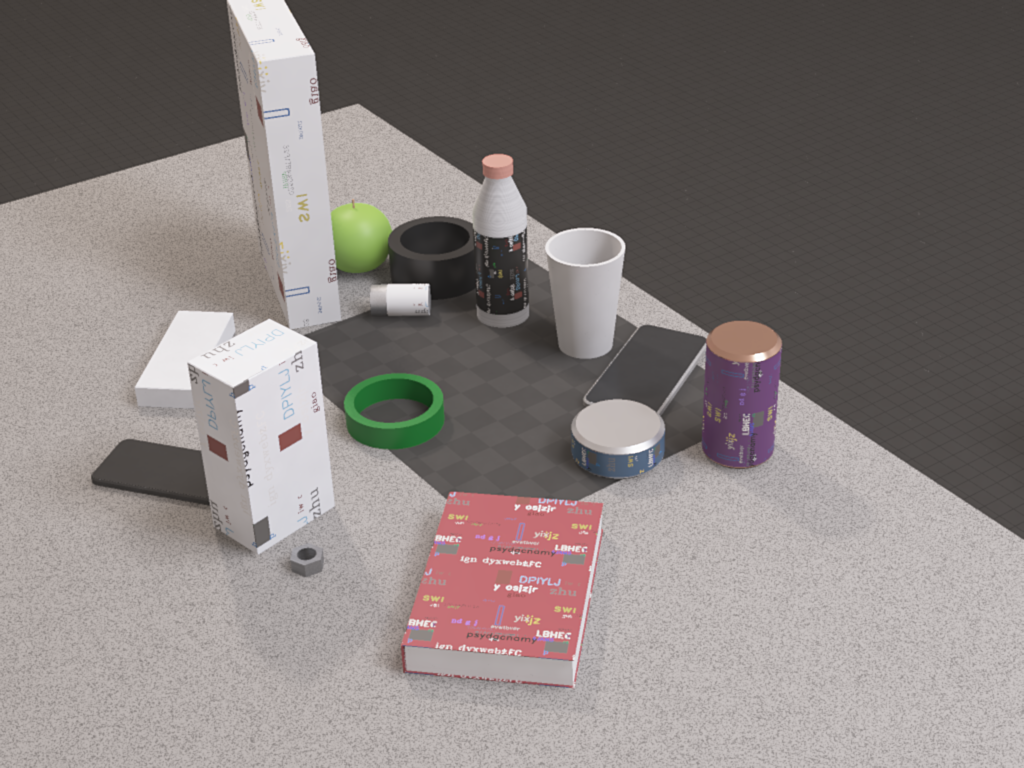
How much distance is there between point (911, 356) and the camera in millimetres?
2851

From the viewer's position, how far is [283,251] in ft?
5.397

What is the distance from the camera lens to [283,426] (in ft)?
4.436

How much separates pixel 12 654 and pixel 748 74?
297.2cm

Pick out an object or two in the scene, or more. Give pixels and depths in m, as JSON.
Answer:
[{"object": "nut", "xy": [307, 560], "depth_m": 1.357}, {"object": "battery", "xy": [400, 300], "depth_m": 1.692}]

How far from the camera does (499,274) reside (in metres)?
1.653

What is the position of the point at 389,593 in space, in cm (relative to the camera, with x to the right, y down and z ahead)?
(-10.1, 17.3, 133.9)

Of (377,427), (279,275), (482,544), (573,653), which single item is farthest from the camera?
(279,275)

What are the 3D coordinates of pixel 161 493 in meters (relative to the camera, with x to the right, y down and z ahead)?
(-0.315, 0.098, 1.454)

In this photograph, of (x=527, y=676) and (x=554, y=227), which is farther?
(x=554, y=227)

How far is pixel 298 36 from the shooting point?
158.3 centimetres

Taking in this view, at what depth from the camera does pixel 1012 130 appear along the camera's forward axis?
361.9 cm

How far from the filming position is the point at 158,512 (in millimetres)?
1440

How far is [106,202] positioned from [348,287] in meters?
0.383

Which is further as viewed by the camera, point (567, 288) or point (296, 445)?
point (567, 288)

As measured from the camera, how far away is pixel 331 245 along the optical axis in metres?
1.658

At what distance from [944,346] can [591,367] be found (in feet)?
4.704

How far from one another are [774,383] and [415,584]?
36.3 cm
